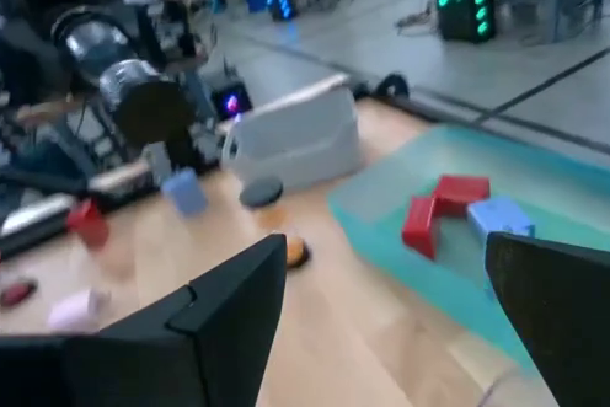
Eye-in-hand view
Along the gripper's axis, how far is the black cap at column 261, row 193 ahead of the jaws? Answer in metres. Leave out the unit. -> 0.359
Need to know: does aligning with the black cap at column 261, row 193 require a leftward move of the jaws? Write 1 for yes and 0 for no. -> 1
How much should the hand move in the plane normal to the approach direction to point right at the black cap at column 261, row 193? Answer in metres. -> left 0.125, down 0.128
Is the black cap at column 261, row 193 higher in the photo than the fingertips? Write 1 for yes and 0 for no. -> 1
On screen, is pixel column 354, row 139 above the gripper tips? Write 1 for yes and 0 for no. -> 1
